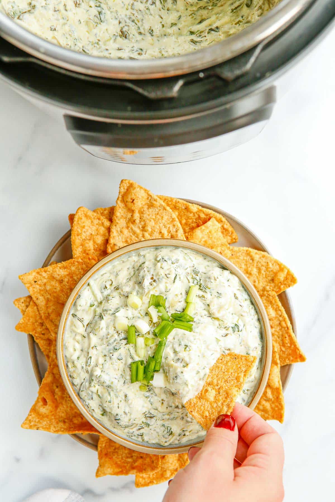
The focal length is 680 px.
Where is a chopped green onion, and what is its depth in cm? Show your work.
Pixel: (159, 354)
Edges: (155, 371), (164, 338)
Size in the image = √((164 − 155)² + (371 − 338)²) = 34 px
True size ≈ 2.1 cm
Distance = focal length × true size ÷ size in the image = 680 × 2.1 ÷ 34 = 42.0 cm
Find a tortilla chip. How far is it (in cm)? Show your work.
Pixel: (55, 406)
Edges: (54, 344), (64, 434)
Size in the image = √((64 − 54)² + (434 − 344)²) = 91 px
True size ≈ 6.3 cm
Distance = focal length × true size ÷ size in the image = 680 × 6.3 ÷ 91 = 47.1 cm
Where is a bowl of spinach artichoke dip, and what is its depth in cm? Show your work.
Pixel: (157, 340)
Edges: (90, 421), (221, 257)
Size in the image = √((221 − 90)² + (421 − 257)²) = 210 px
True size ≈ 13.4 cm
Distance = focal length × true size ÷ size in the image = 680 × 13.4 ÷ 210 = 43.4 cm
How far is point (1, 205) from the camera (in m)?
0.510
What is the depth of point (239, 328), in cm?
43.5
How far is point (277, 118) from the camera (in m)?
0.512
